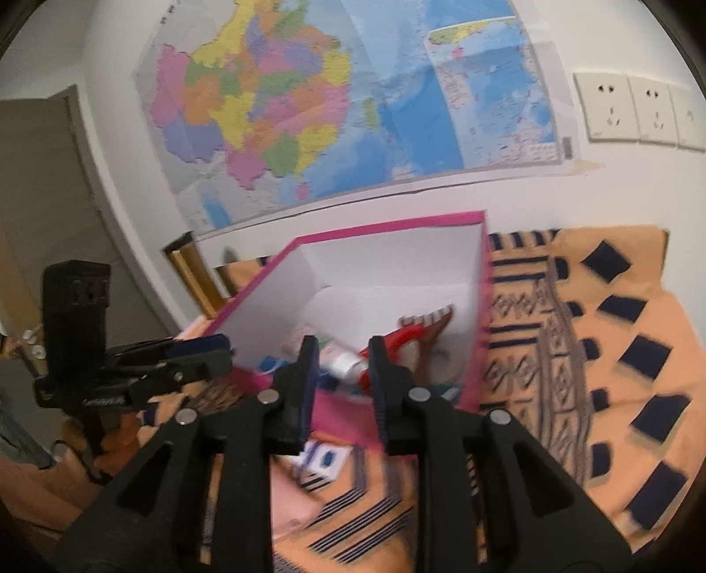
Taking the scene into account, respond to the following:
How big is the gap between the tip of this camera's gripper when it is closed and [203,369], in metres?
0.100

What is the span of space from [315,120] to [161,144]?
1.848 feet

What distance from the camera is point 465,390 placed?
0.125 meters

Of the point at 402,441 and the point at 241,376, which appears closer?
the point at 402,441

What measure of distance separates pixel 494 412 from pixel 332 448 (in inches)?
7.99

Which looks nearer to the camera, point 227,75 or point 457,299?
point 457,299

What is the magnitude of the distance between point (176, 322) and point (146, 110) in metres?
1.177

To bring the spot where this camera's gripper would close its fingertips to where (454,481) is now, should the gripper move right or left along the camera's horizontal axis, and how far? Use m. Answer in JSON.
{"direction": "right", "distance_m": 0.024}

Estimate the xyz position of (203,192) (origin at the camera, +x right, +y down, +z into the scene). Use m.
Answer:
(-0.357, -0.218, 0.611)

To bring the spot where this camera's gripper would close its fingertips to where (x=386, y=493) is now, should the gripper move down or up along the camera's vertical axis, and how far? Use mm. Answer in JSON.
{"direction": "down", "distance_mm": 141}

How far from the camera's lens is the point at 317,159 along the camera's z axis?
405 mm

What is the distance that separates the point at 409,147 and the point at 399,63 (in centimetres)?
11.8

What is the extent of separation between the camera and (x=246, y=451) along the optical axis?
55mm

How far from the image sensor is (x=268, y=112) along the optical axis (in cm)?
38.9

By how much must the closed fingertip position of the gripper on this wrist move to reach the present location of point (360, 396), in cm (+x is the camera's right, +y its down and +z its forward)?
(1.6, 8.0, 11.8)

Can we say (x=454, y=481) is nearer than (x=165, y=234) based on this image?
Yes

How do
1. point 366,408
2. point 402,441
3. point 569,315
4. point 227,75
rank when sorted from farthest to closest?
point 227,75 → point 569,315 → point 366,408 → point 402,441

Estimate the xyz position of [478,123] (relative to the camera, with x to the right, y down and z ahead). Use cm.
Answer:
(16.4, -18.5, 26.0)

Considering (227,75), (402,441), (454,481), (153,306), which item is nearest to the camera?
(454,481)

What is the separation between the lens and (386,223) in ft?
1.121

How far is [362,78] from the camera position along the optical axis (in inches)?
11.48

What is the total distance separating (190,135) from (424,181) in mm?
547

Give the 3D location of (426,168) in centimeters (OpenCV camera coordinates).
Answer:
(11.2, -14.5, 33.0)

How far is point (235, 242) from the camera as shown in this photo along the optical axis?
25.81 inches

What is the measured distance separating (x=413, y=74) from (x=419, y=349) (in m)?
0.325

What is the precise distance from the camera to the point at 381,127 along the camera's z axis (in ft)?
1.068

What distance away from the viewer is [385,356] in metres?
0.102
